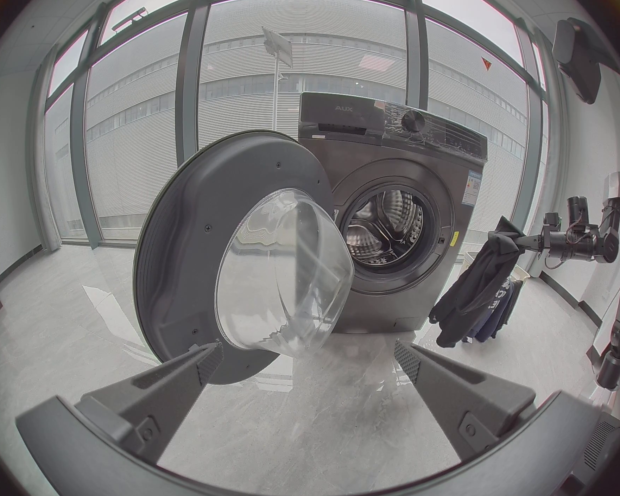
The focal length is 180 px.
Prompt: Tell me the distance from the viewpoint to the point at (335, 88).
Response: 92.9 cm

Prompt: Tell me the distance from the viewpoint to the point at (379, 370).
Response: 58.4 cm

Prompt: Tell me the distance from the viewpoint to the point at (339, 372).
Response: 58.0 cm

